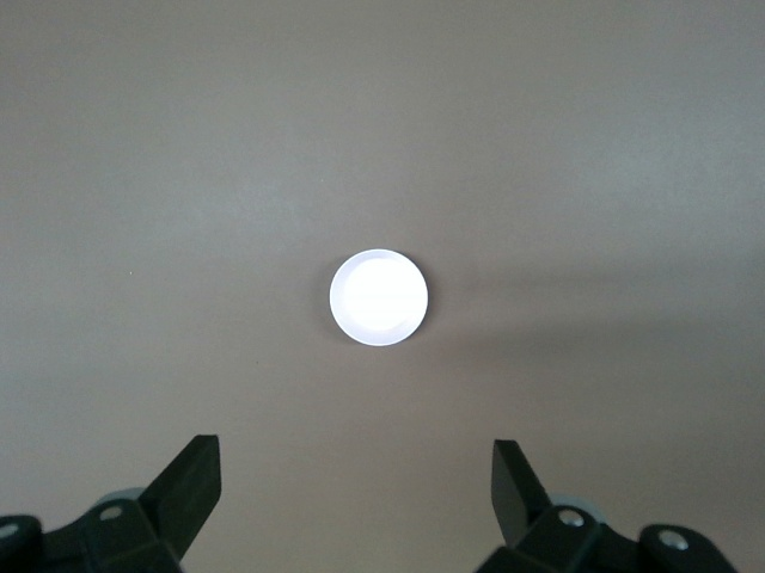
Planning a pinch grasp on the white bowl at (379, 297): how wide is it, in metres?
0.127
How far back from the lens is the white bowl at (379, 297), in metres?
0.604
